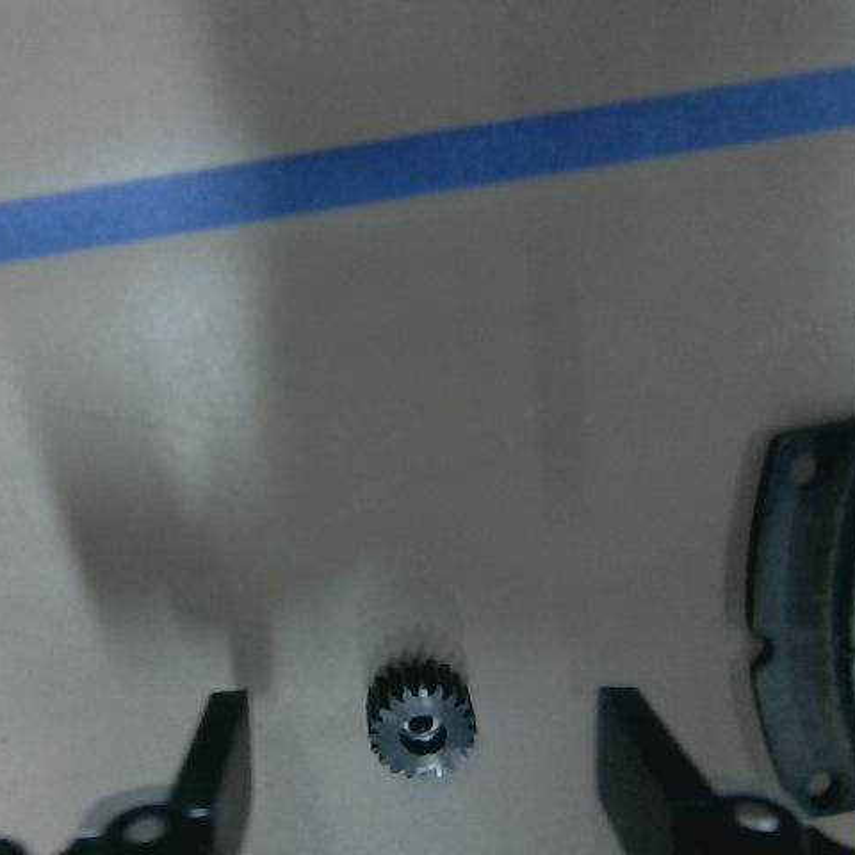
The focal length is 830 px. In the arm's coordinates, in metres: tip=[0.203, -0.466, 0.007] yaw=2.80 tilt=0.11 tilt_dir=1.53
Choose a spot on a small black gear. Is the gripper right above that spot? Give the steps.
Small black gear: at (421, 713)
Where the gripper would land: (419, 717)
Offset right in the picture ≈ 0.001 m
Offset up in the picture ≈ 0.001 m
Picture right, in the arm's axes = (cos(yaw), sin(yaw)) = (cos(2.80), sin(2.80)) = (-0.942, 0.335)
Picture up, in the arm's axes = (-sin(yaw), cos(yaw)) = (-0.335, -0.942)
Move = offset right × picture right + offset up × picture up = 0.001 × (-0.942, 0.335) + 0.001 × (-0.335, -0.942) = (-0.001, -0.001) m
New position = tip + move = (0.203, -0.466) + (-0.001, -0.001) = (0.202, -0.467) m
Length of the move = √((-0.001)² + (-0.001)²) = 0.001 m
Lined up (within 0.02 m)? 0.001 < 0.02, so yes
